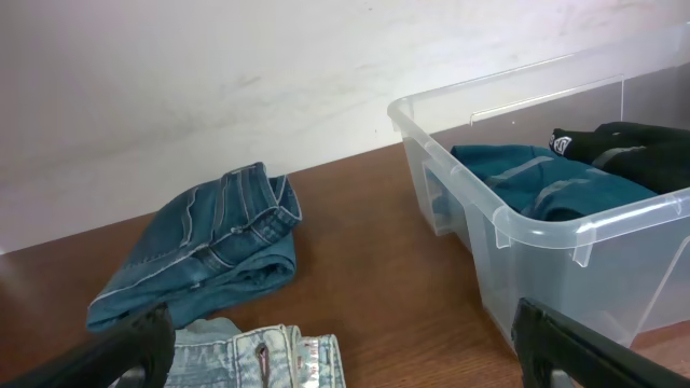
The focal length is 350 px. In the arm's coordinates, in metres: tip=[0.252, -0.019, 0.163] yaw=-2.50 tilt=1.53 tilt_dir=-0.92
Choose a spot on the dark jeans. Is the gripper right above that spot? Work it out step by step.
Dark jeans: pixel (205, 253)
Going straight down, the gripper lands: below the image
Gap right in the image ≈ -0.174 m
Gap up in the image ≈ 0.217 m
Image right, in the arm's axes = (cos(yaw), sin(yaw)) = (cos(-2.50), sin(-2.50)) = (-0.801, -0.598)
Image up, in the arm's axes = (-sin(yaw), cos(yaw)) = (0.598, -0.801)
Move = gap right · image right + gap up · image up = -0.174 · (-0.801, -0.598) + 0.217 · (0.598, -0.801) = (0.269, -0.070) m
Goal = tip + move = (0.252, -0.019) + (0.269, -0.070) = (0.521, -0.089) m
Distance to move = √(0.269² + (-0.070)²) = 0.278 m
Lined up (within 0.02 m)? 0.278 ≥ 0.02, so no
